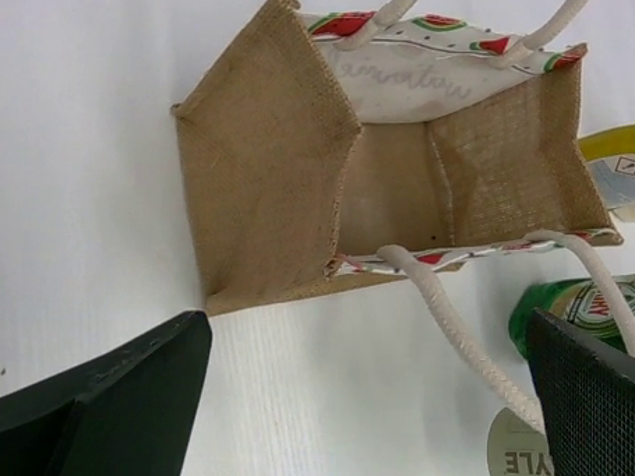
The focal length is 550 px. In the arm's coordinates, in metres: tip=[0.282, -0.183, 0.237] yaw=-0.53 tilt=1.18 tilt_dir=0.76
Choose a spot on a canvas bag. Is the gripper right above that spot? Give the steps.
Canvas bag: pixel (324, 169)
Spot straight below the gripper: (167, 352)
Offset right in the picture ≈ 0.029 m
Offset up in the picture ≈ 0.076 m
Picture right, in the arm's axes = (cos(yaw), sin(yaw)) = (cos(-0.53), sin(-0.53)) = (0.863, -0.506)
Picture up, in the arm's axes = (-sin(yaw), cos(yaw)) = (0.506, 0.863)
Move = offset right · picture right + offset up · picture up = 0.029 · (0.863, -0.506) + 0.076 · (0.506, 0.863) = (0.063, 0.051) m
Goal = tip + move = (0.282, -0.183) + (0.063, 0.051) = (0.345, -0.132) m
Length of the move = √(0.063² + 0.051²) = 0.081 m
Lined up (within 0.02 m)? 0.081 ≥ 0.02, so no
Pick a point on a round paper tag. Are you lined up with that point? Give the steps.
Round paper tag: pixel (519, 462)
Spot straight below the gripper: (167, 352)
Offset right in the picture ≈ 0.200 m
Offset up in the picture ≈ -0.068 m
Picture right, in the arm's axes = (cos(yaw), sin(yaw)) = (cos(-0.53), sin(-0.53)) = (0.863, -0.506)
Picture up, in the arm's axes = (-sin(yaw), cos(yaw)) = (0.506, 0.863)
Move = offset right · picture right + offset up · picture up = 0.200 · (0.863, -0.506) + (-0.068) · (0.506, 0.863) = (0.138, -0.160) m
Goal = tip + move = (0.282, -0.183) + (0.138, -0.160) = (0.420, -0.343) m
Length of the move = √(0.138² + (-0.160)²) = 0.211 m
Lined up (within 0.02 m)? 0.211 ≥ 0.02, so no
